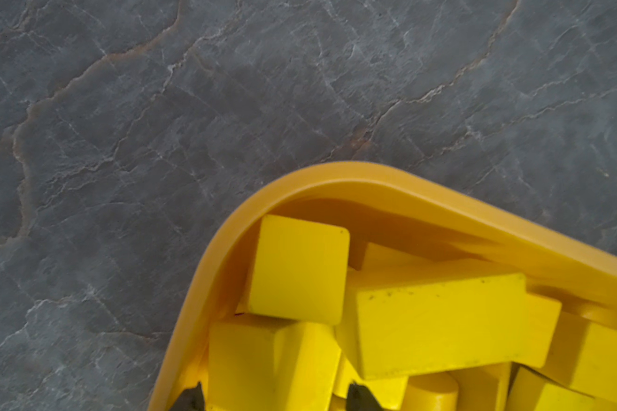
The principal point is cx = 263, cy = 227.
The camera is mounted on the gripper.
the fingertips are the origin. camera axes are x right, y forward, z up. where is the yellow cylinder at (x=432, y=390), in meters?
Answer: [0.069, 0.039, -0.014]
